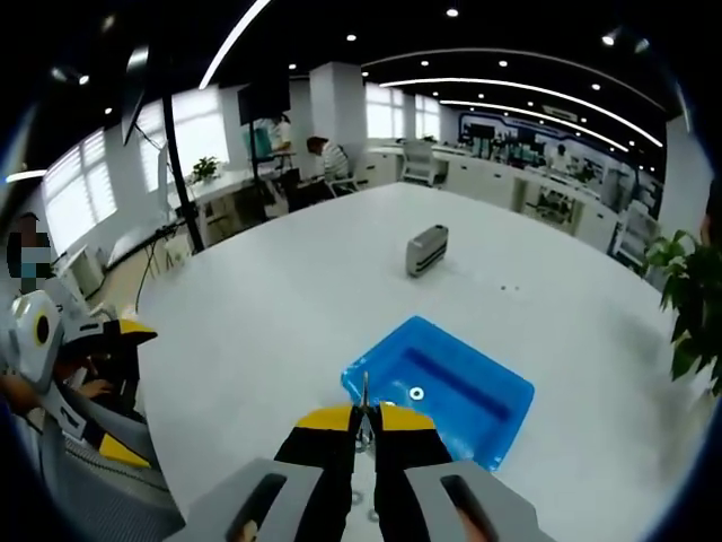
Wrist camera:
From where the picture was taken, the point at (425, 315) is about 35.1 centimeters away.
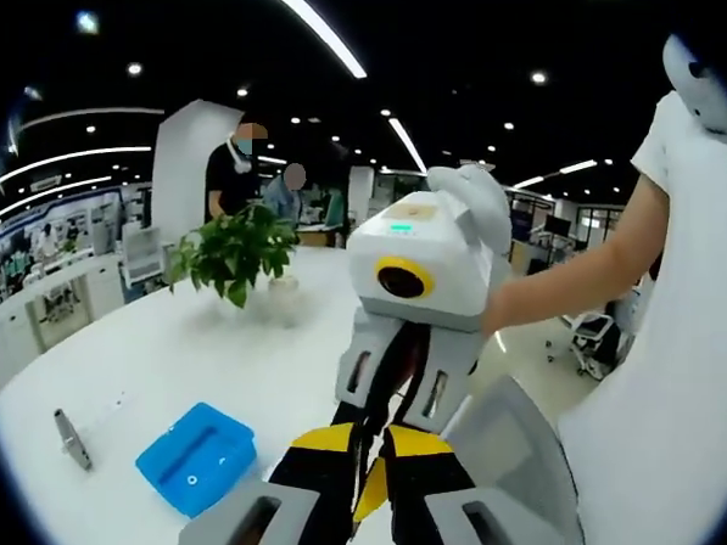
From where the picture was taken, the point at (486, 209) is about 10.1 centimeters away.
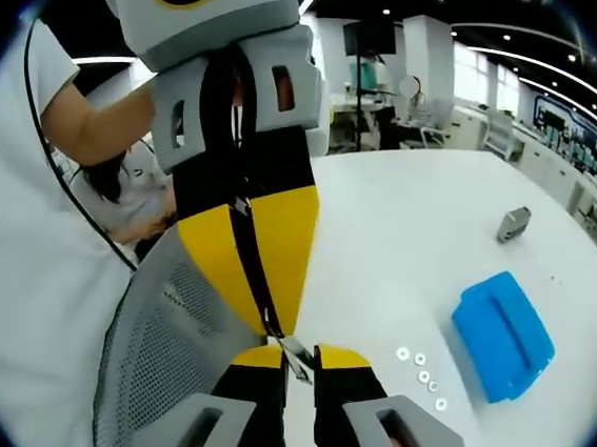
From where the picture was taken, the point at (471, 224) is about 39.0 centimeters away.
